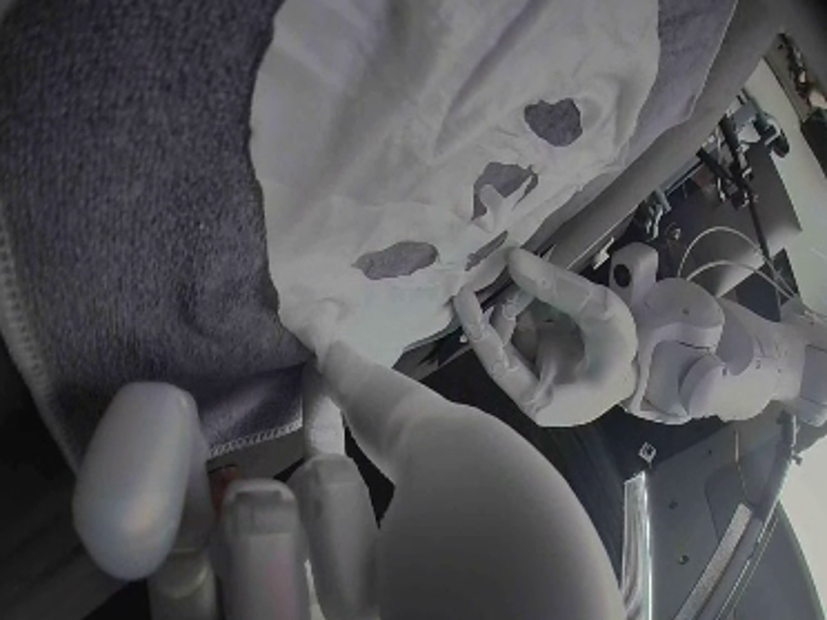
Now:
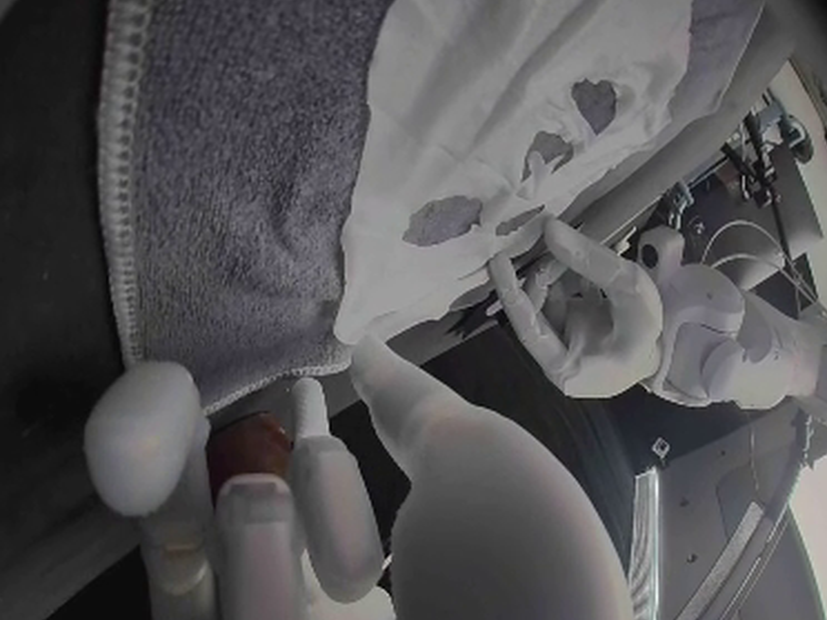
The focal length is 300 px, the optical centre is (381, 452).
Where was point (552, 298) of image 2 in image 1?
[521, 327]
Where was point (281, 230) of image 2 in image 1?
[194, 323]
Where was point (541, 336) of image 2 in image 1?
[510, 369]
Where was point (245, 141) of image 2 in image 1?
[131, 258]
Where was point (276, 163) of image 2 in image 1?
[172, 267]
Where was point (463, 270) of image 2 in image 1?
[422, 309]
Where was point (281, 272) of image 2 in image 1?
[204, 359]
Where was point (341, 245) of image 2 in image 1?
[269, 317]
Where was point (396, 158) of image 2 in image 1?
[312, 227]
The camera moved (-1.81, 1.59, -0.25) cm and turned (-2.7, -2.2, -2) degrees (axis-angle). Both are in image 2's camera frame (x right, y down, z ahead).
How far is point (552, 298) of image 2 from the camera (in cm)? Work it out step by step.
Same point in image 1: (521, 327)
Lens distortion: too large to triangulate
Estimated depth ~ 22.5 cm
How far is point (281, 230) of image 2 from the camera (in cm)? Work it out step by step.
Same point in image 1: (194, 323)
Lens distortion: too large to triangulate
Estimated depth ~ 7.0 cm
